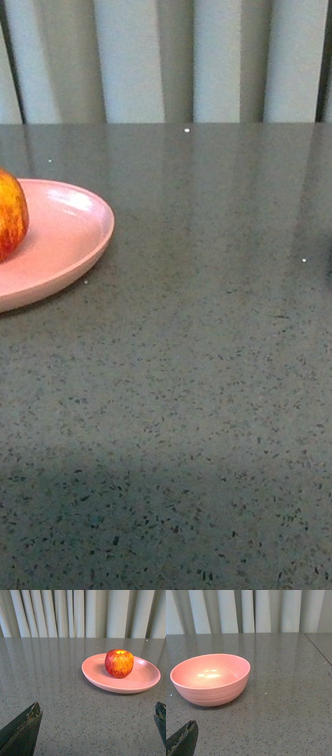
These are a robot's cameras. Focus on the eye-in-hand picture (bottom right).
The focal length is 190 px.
**Left or right of the claw is the bowl @ [211, 679]?**
left

**Robot self-check: advance 24 in in gripper direction; still short of the bowl @ [211, 679]?**
no

